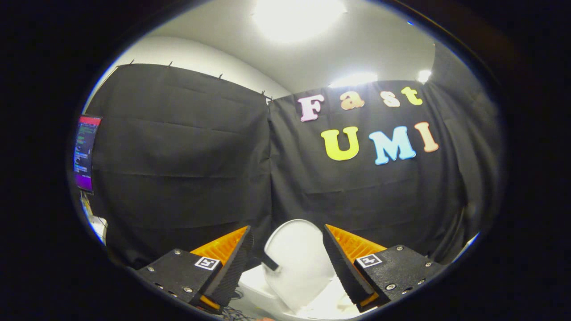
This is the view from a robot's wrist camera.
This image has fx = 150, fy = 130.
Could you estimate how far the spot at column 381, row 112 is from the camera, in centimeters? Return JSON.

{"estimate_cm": 110.1}

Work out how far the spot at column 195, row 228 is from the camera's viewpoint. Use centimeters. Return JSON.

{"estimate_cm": 64.8}

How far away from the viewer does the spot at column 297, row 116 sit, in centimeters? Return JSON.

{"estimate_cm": 144.4}

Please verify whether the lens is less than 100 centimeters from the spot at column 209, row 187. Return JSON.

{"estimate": true}

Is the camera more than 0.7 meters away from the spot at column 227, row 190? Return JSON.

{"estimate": true}

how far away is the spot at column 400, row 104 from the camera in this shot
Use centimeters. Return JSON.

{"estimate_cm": 101.2}

